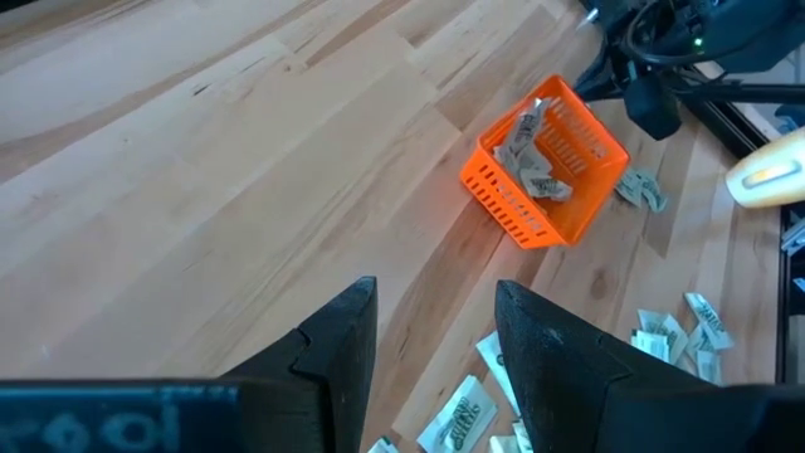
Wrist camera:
**On screen, must the bright-orange plastic bin at (544, 222) move down or up to reach the white packet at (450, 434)?**
down

**which direction does the bright-orange plastic bin at (544, 222) have to move sideways to be centered in the pic?**
left

**Which direction in the image should the white packet move to be in line with the gripper? Say right or left.**
left

**Does forward motion of 85 millimetres put the gripper's fingertips on the near side of the point level with the white packet? (yes/no)**
yes

